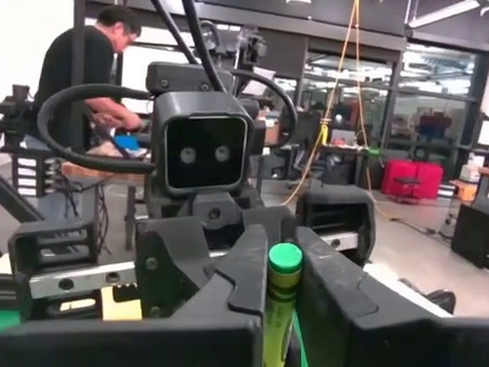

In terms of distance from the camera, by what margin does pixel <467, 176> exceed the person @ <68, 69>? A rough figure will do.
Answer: about 3.4 m
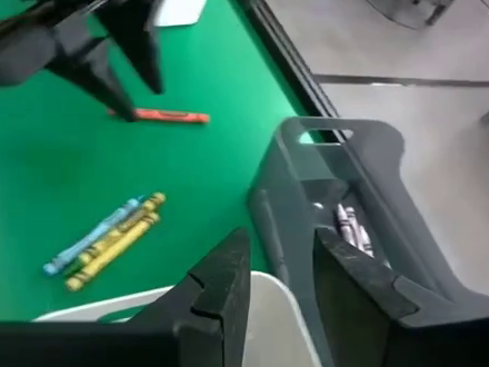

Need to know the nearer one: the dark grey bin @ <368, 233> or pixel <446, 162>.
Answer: the dark grey bin @ <368, 233>
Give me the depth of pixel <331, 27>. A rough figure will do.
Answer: about 2.5 m
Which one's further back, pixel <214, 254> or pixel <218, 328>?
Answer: pixel <214, 254>
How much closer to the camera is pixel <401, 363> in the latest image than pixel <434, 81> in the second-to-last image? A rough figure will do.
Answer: 5.1 m
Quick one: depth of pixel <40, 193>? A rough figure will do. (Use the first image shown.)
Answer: about 1.6 m
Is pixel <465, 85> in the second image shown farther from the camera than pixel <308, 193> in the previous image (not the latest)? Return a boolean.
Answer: true
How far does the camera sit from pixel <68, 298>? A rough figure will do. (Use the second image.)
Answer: about 0.2 m
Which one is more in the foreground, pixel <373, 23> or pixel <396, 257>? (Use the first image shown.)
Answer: pixel <396, 257>
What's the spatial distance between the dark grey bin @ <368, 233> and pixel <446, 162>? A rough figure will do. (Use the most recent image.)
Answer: about 2.0 m
